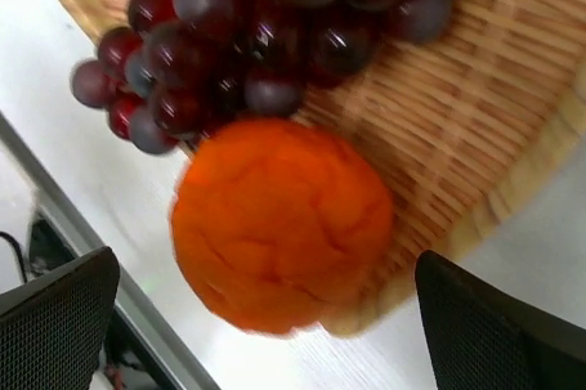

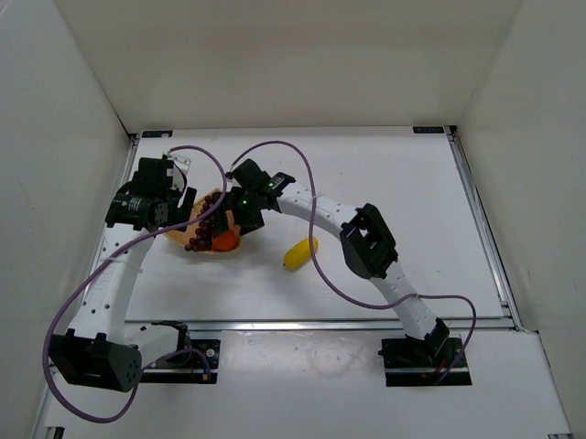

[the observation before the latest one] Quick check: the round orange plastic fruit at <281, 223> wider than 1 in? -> Yep.
